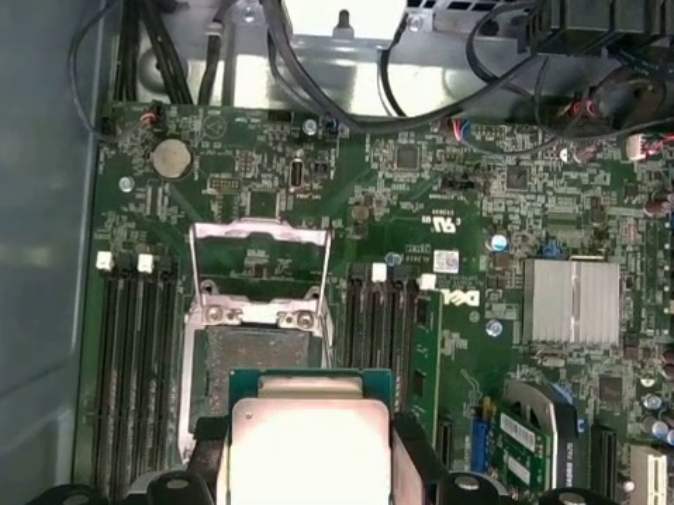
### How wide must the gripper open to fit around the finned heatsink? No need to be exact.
5 centimetres

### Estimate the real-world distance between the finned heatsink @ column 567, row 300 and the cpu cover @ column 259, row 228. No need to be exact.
16 centimetres

